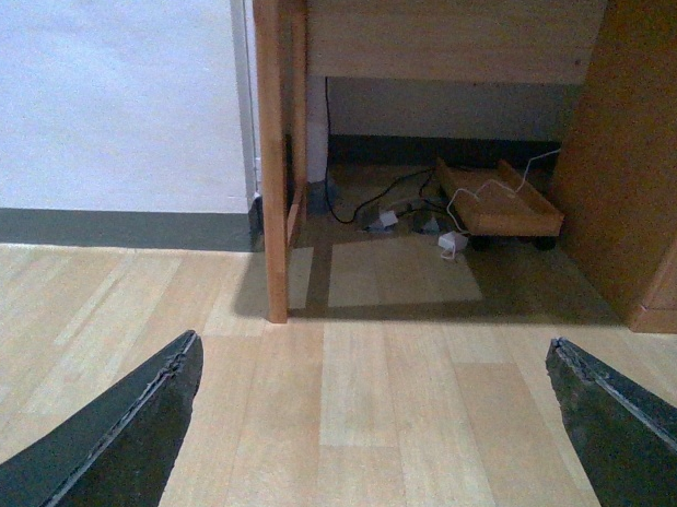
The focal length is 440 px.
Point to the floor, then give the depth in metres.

390,419, 0.70 metres

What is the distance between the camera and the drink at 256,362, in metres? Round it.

I can't tell, because I don't see any drink.

